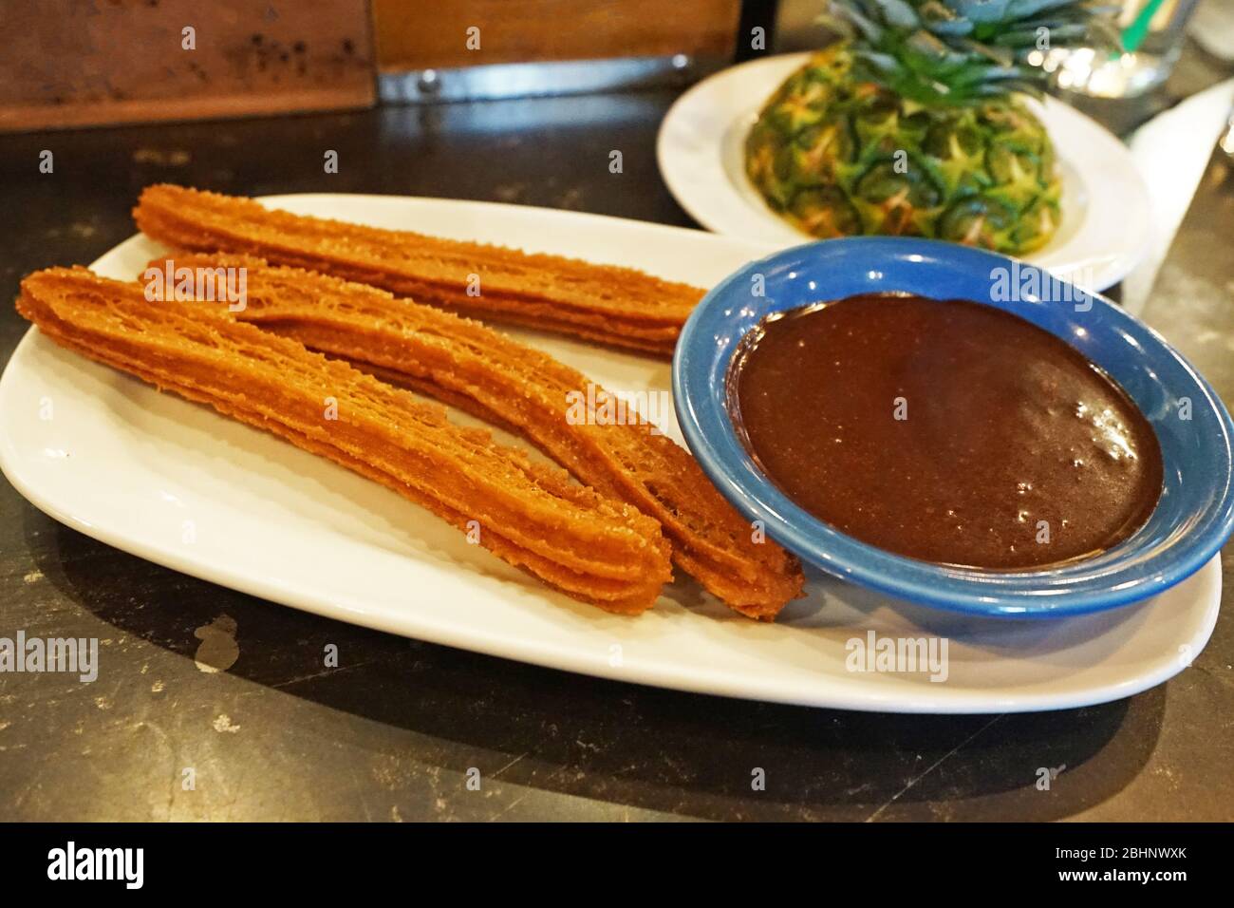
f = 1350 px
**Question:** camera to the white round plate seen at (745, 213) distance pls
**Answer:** 43.6 cm

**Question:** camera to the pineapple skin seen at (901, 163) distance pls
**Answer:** 42.2 cm

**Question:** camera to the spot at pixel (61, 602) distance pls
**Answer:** 32.2 cm

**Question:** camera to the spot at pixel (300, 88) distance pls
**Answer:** 50.1 cm

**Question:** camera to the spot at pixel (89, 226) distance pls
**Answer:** 44.3 cm

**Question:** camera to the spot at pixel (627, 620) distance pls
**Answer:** 30.5 cm

